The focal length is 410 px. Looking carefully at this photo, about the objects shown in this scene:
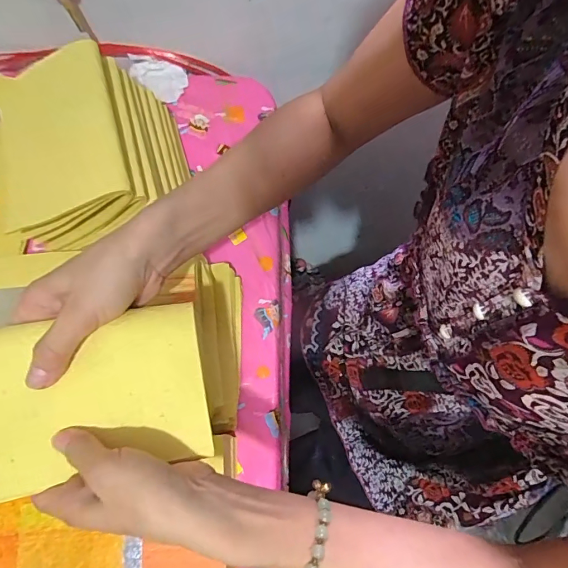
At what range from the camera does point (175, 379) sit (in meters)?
0.285

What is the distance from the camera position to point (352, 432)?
1.836ft

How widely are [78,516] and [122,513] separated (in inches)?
1.44

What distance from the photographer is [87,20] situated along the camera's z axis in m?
0.509

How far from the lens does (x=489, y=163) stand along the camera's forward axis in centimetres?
24.3

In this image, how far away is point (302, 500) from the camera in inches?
10.24

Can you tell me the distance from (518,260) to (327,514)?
19.8cm

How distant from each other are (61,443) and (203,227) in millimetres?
181

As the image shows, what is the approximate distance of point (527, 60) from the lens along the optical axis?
21.9cm

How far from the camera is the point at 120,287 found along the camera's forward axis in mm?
282

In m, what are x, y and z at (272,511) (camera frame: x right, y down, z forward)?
(-0.007, 0.145, 0.244)

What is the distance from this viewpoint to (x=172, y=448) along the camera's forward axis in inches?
10.69

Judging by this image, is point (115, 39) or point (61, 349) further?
point (115, 39)

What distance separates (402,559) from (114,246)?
0.899 feet

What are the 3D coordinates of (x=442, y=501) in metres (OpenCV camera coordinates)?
(0.198, 0.274, 0.471)

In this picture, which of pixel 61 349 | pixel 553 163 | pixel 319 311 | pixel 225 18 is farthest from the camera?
pixel 319 311

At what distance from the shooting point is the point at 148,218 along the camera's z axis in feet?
0.968

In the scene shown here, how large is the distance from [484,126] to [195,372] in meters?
0.244

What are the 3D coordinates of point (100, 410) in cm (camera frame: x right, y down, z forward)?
(-12.5, 8.9, 28.0)

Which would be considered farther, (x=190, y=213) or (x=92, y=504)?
(x=190, y=213)

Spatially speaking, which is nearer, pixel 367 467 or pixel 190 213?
pixel 190 213

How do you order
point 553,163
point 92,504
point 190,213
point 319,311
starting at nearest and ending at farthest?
point 553,163
point 92,504
point 190,213
point 319,311

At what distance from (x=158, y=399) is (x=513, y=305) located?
0.795ft
